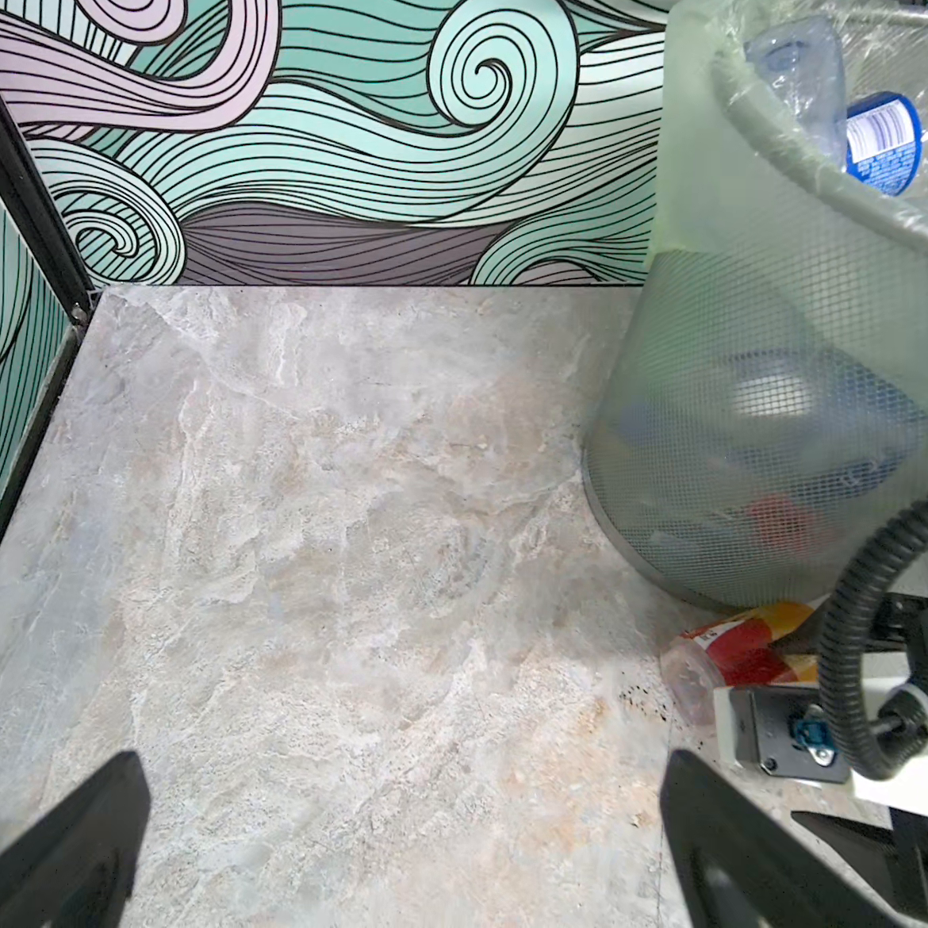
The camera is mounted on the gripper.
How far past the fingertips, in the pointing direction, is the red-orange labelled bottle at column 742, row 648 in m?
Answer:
0.185 metres.
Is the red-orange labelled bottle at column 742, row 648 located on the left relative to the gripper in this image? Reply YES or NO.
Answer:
NO.
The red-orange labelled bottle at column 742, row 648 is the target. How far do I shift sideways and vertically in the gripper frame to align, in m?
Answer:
Right 0.210 metres, down 0.160 metres.
